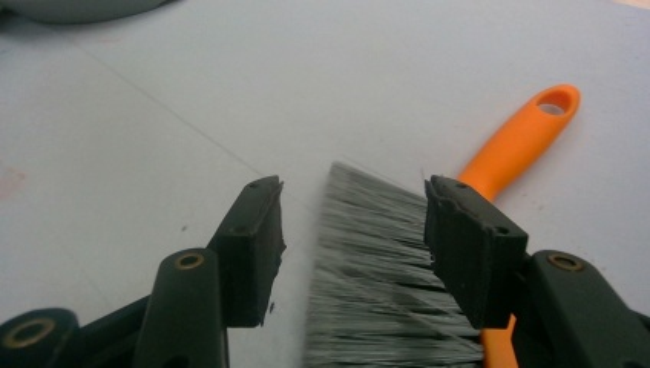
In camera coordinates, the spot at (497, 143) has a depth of 180 millimetres.
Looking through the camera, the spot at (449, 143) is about 193 millimetres away.
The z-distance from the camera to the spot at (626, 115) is 199 millimetres.
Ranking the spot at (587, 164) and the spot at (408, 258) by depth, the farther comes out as the spot at (587, 164).
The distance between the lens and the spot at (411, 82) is 226 millimetres.
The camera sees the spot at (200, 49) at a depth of 259 millimetres.
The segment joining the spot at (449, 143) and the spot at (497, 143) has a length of 25 millimetres.
